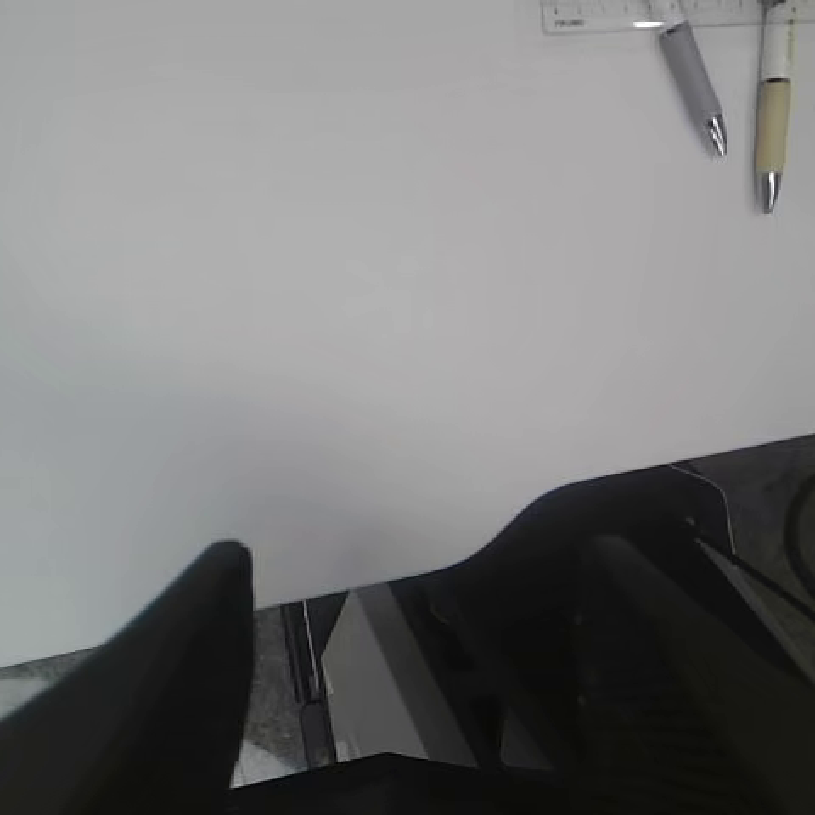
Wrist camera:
the beige pen along-axis distance ahead of gripper = 28 centimetres
L/R of the beige pen w.r.t. gripper = right
the beige pen vertical misalignment, end effector frame = 7 centimetres up
